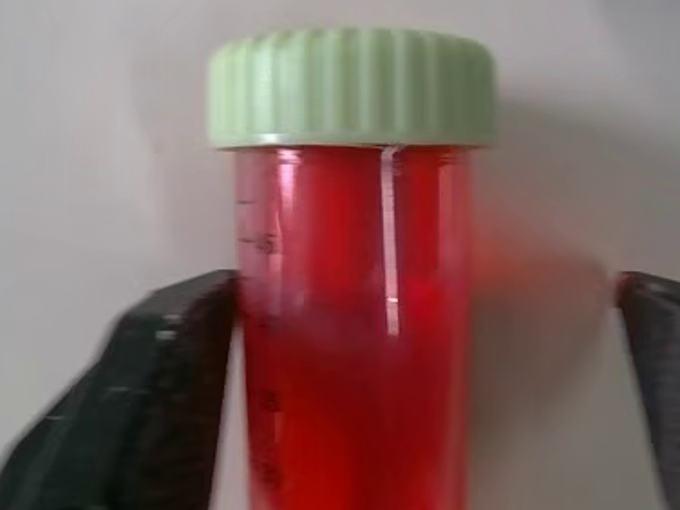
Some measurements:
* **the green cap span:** 4 centimeters
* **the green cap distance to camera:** 8 centimeters
